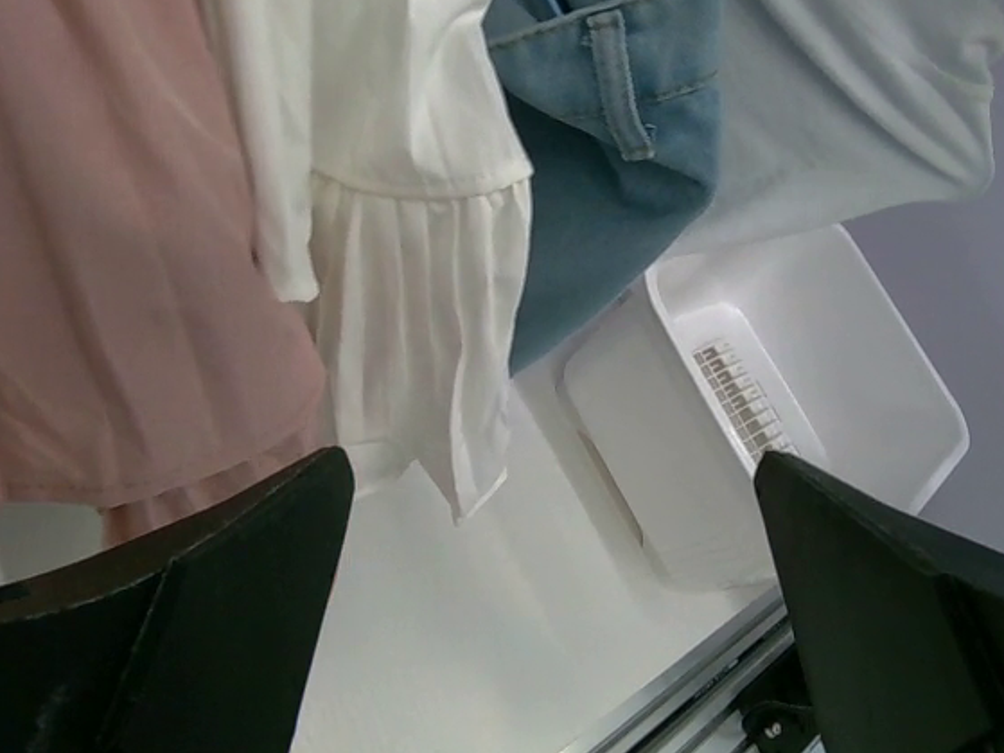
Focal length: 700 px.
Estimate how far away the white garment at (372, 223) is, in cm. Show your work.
True span ≈ 8.0 cm
Endpoints: (268, 236), (528, 205)
Span in pixels = √((528 − 268)² + (236 − 205)²) = 262 px
Depth = focal length × true span / span in pixels = 700 × 8.0 / 262 = 21.4 cm
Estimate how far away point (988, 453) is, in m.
0.795
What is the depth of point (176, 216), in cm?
16.2
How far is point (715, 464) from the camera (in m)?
0.501
